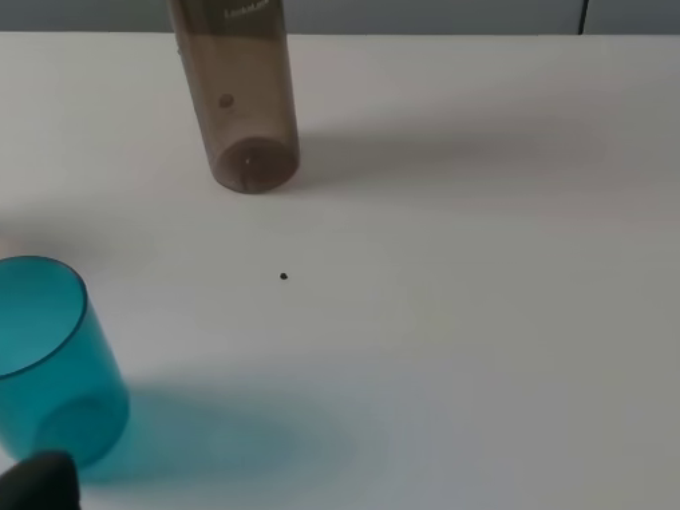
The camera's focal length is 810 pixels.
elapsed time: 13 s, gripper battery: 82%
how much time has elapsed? 13 seconds
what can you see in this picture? a see-through blue cup, a brownish translucent bottle or tumbler, and a small black speck on a white surface.
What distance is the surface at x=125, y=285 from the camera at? 19.7 inches.
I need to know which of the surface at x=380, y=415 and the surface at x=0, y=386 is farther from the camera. The surface at x=380, y=415.
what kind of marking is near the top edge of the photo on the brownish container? small pale lettering
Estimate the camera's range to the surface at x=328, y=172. 22.4 inches.
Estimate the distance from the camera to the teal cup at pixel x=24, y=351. 15.9 inches.
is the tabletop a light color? yes, the tabletop is white.
